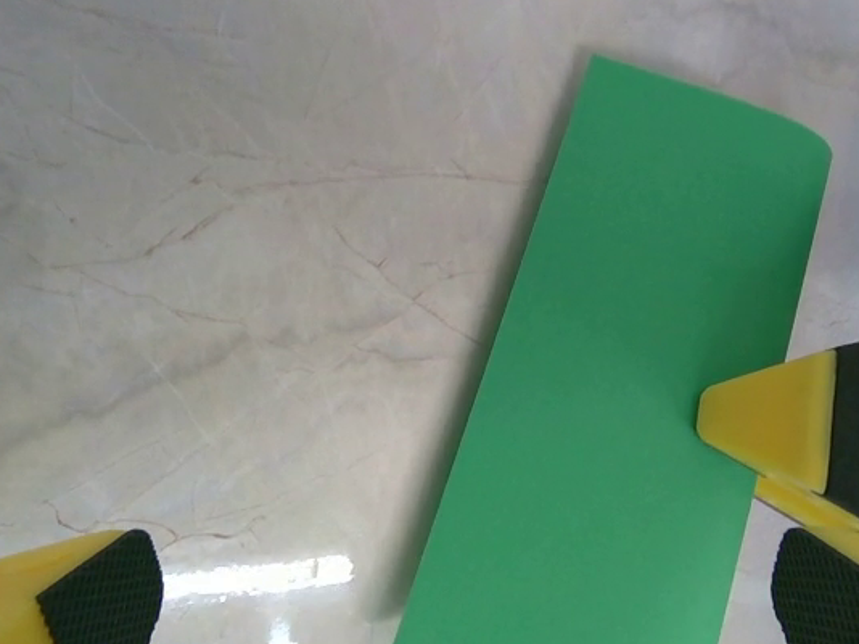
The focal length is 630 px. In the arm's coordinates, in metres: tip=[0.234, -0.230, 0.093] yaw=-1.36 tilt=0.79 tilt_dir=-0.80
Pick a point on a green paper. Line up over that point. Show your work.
Green paper: at (573, 582)
Where the gripper would land: (255, 454)
Offset right in the image ≈ 0.076 m
Offset up in the image ≈ -0.043 m
Image right, in the arm's axes = (cos(yaw), sin(yaw)) = (cos(-1.36), sin(-1.36)) = (0.209, -0.978)
Image up, in the arm's axes = (-sin(yaw), cos(yaw)) = (0.978, 0.209)
Move = offset right · image right + offset up · image up = 0.076 · (0.209, -0.978) + (-0.043) · (0.978, 0.209) = (-0.026, -0.083) m
Goal = tip + move = (0.234, -0.230) + (-0.026, -0.083) = (0.208, -0.313) m
Length of the move = √((-0.026)² + (-0.083)²) = 0.087 m
Lined up before the move (within 0.02 m)? 0.087 ≥ 0.02, so no
